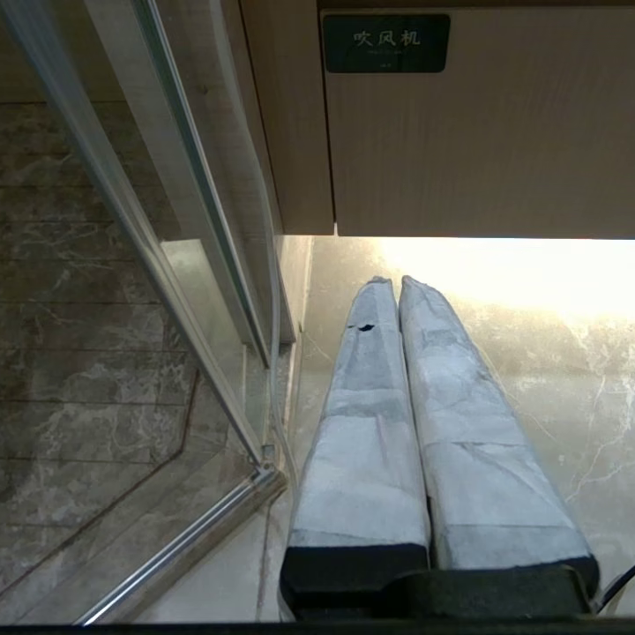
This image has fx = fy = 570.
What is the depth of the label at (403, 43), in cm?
43.2
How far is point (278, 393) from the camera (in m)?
0.700
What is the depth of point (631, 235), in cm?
60.1
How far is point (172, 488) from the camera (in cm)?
64.5
